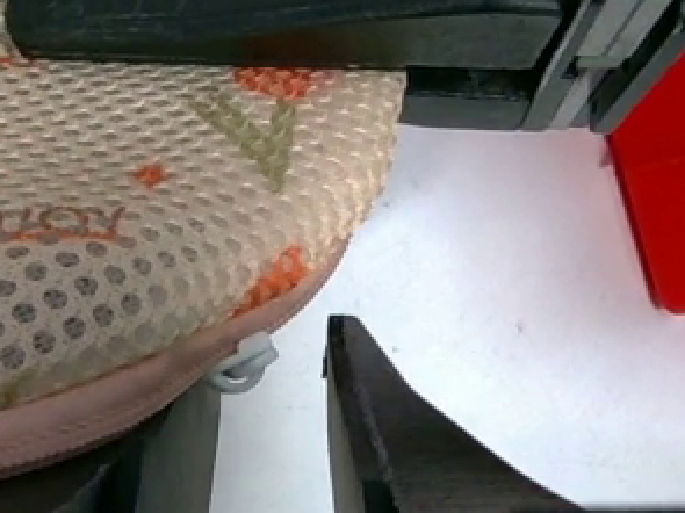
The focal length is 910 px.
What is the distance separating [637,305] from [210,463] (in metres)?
0.207

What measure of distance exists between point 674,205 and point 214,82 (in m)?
0.259

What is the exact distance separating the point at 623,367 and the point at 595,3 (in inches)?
9.94

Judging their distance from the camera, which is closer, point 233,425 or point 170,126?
point 170,126

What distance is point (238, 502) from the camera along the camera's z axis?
0.212 metres

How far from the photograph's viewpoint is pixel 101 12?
0.400ft

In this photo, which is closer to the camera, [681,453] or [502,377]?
[502,377]

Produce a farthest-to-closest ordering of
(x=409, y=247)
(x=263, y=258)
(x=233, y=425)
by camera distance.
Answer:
1. (x=409, y=247)
2. (x=233, y=425)
3. (x=263, y=258)

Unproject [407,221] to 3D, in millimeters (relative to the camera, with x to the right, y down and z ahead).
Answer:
(19, -10, 269)

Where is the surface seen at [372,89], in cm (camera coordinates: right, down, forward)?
(0.4, -2.3, 12.7)

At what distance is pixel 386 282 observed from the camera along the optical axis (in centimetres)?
25.9

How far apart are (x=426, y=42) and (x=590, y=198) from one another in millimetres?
240

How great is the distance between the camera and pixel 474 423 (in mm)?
275

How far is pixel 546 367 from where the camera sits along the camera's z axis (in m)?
0.305

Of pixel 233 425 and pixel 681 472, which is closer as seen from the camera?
pixel 233 425

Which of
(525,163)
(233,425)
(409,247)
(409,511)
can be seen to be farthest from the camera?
(525,163)

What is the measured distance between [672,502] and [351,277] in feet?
0.578

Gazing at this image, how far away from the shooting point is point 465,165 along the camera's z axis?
0.294 meters

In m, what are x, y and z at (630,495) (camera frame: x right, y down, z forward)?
(0.102, 0.084, 0.328)

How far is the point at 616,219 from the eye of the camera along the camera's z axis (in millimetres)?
353

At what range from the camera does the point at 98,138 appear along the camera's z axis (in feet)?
0.373

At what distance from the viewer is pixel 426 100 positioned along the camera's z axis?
0.458 feet

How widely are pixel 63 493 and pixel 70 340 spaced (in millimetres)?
15
